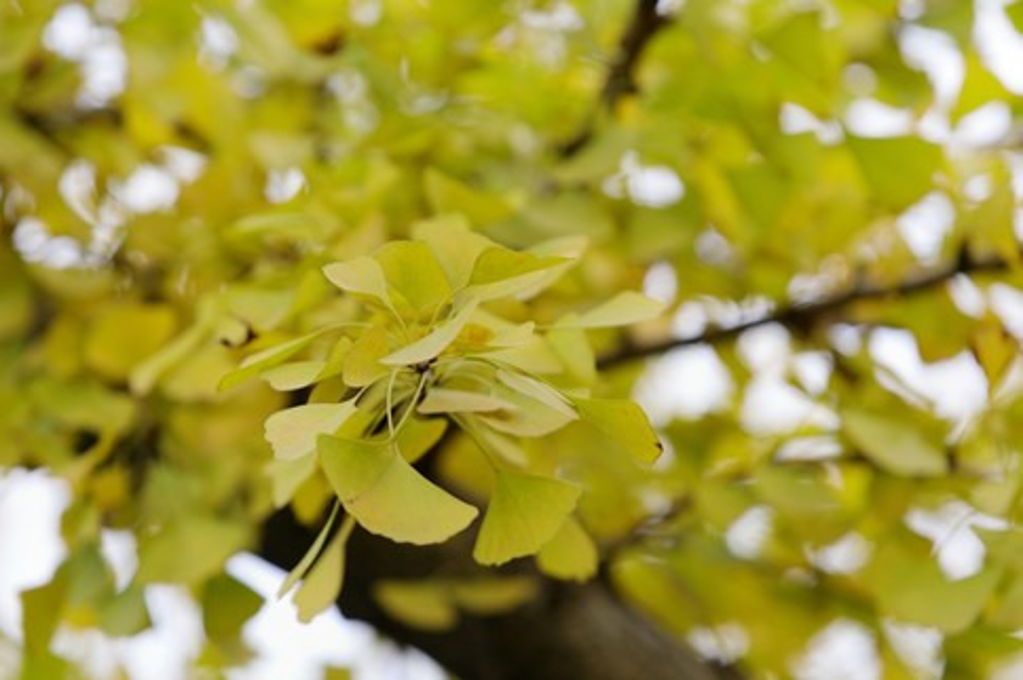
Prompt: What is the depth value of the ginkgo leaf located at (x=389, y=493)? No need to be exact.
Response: Estimated at 24in.

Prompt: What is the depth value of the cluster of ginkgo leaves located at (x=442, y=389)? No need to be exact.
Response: Estimated at 25in.

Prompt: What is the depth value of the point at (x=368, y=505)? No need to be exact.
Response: Estimated at 24in.

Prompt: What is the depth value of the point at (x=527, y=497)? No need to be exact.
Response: Estimated at 26in.

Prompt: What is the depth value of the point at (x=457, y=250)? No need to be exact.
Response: Estimated at 25in.

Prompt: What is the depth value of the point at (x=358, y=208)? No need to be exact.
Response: Estimated at 32in.

